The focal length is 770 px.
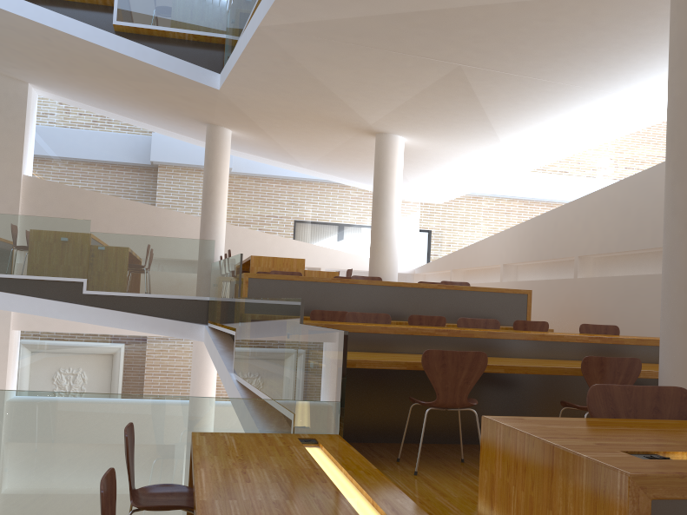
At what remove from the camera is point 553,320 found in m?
9.57

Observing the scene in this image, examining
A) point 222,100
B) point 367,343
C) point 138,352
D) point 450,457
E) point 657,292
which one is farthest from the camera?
point 138,352

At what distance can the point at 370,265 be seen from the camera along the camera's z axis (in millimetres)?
11212

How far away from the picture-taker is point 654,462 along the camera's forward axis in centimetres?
161

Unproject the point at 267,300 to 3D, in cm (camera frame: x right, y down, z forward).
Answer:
(-62, 35, 629)

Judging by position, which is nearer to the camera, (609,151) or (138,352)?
(609,151)

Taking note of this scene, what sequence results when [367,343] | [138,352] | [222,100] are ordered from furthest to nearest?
[138,352] → [222,100] → [367,343]

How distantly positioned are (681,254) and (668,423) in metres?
2.17

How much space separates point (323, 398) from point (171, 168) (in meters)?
11.3

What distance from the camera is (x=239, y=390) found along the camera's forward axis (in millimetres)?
7234

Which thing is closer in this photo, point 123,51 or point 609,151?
point 609,151

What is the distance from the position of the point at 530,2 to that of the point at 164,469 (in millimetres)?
4482

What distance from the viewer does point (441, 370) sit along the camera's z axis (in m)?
4.27

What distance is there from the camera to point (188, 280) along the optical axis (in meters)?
10.3

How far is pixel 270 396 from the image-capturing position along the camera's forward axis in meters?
5.92

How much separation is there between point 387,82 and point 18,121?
8.37 metres

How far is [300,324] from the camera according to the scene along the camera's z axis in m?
5.10

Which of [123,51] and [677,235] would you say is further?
[123,51]

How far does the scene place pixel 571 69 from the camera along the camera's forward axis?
748cm

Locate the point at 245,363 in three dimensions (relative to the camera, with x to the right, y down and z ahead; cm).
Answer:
(-91, 99, 716)

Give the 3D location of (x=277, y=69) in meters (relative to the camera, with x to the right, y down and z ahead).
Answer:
(-0.76, -2.15, 8.88)

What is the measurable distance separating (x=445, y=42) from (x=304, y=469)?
5.08 meters

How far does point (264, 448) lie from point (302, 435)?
43cm
